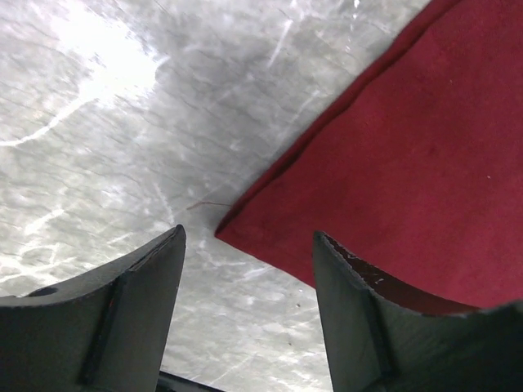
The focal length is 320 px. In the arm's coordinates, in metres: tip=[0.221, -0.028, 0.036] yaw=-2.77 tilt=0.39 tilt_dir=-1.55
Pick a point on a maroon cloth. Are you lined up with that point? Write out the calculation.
Maroon cloth: at (407, 171)
Where the gripper would land: (242, 203)
Gap right in the image: about 0.089 m
Gap up in the image: about 0.017 m
Image right, in the arm's axes = (cos(yaw), sin(yaw)) = (cos(-2.77), sin(-2.77)) = (-0.932, -0.363)
Image up, in the arm's axes = (-sin(yaw), cos(yaw)) = (0.363, -0.932)
Move = gap right * image right + gap up * image up = 0.089 * (-0.932, -0.363) + 0.017 * (0.363, -0.932) = (-0.077, -0.048) m
Target = tip + move = (0.221, -0.028) + (-0.077, -0.048) = (0.144, -0.076) m
Length of the move = sqrt((-0.077)^2 + (-0.048)^2) = 0.091 m
Lined up (within 0.02 m)? 0.091 >= 0.02, so no
